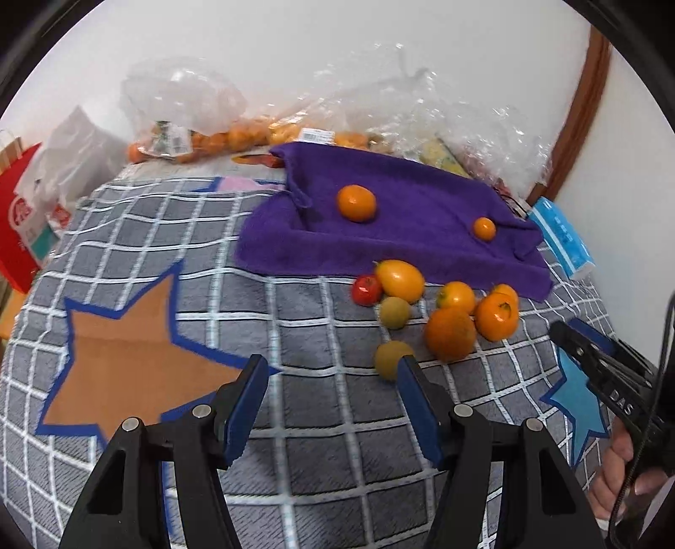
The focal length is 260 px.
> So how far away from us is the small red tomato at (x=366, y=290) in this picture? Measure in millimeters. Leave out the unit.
193
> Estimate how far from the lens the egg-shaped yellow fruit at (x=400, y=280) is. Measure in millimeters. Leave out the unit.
195
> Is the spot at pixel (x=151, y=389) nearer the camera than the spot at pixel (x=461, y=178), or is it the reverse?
spot at pixel (x=151, y=389)
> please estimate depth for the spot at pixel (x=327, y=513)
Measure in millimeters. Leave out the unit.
102
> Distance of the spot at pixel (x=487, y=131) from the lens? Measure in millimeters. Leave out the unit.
313
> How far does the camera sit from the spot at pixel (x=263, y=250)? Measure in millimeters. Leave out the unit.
190
